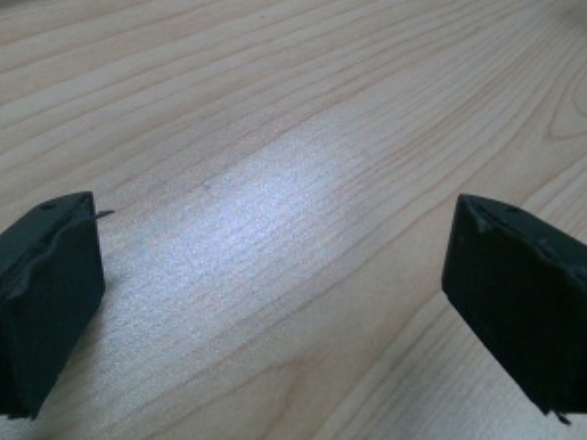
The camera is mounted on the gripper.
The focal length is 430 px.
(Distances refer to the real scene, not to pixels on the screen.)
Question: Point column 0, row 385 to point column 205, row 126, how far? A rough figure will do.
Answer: around 9 centimeters

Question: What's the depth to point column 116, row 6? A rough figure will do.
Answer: around 15 centimeters

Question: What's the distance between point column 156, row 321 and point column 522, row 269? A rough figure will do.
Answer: around 8 centimeters

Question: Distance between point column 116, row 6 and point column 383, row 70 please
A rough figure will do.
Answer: around 10 centimeters

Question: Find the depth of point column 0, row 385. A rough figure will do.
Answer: around 6 centimeters

